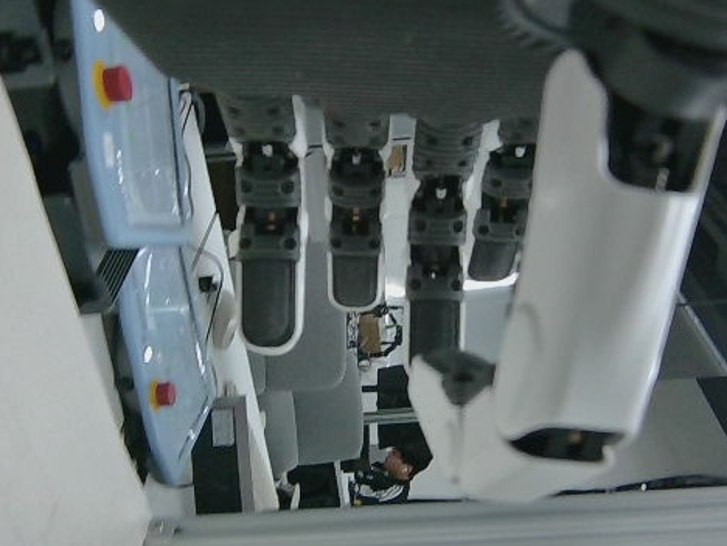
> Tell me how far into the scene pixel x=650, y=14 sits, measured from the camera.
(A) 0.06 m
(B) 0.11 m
A
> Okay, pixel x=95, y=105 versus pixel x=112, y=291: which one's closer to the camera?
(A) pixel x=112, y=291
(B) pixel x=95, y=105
B
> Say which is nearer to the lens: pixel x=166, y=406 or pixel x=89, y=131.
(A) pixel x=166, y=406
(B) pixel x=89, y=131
B
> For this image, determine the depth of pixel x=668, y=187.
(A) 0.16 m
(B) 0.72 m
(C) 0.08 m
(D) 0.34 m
C
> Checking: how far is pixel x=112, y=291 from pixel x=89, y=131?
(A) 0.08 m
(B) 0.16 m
B
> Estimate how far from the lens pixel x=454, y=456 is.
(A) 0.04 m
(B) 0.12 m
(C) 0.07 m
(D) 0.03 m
B
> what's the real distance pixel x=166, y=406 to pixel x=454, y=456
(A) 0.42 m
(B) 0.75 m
B
